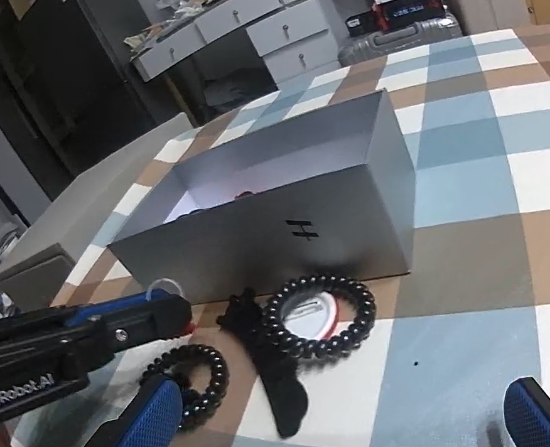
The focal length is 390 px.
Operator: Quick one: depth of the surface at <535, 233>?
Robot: 6.2 inches
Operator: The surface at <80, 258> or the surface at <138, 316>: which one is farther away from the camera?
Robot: the surface at <80, 258>
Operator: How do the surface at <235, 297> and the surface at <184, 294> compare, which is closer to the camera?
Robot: the surface at <235, 297>
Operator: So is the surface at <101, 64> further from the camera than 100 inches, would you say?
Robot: nope
